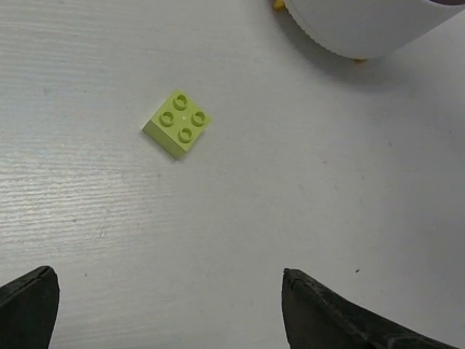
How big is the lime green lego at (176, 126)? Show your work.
True span: about 3.5 cm
Endpoints: (160, 145), (195, 105)
Span in the image = sqrt((195 - 160)^2 + (145 - 105)^2) = 53 px
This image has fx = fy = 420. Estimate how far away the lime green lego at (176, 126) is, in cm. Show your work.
Distance from the camera = focal length * true span / span in the image = 420 * 3.5 / 53 = 27.7 cm
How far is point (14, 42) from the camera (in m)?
0.26
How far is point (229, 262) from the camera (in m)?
0.30
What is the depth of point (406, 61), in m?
0.39
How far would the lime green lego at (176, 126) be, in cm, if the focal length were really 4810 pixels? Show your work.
Distance from the camera = focal length * true span / span in the image = 4810 * 3.5 / 53 = 317.6 cm
